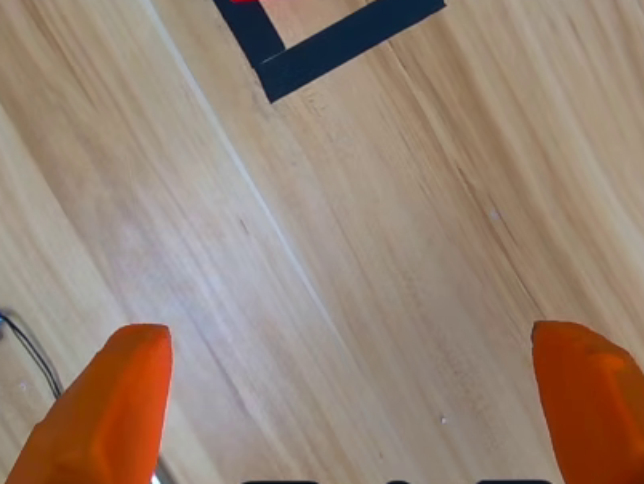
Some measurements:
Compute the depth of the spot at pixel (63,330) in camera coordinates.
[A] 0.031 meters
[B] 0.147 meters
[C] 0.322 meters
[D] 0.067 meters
[C] 0.322 meters
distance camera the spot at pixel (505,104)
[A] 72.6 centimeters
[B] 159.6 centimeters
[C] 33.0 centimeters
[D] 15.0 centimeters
[C] 33.0 centimeters
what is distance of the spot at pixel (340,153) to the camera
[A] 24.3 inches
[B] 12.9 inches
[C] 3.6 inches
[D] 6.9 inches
[B] 12.9 inches
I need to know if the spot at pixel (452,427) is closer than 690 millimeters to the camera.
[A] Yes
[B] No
[A] Yes
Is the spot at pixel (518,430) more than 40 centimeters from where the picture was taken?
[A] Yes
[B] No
[B] No
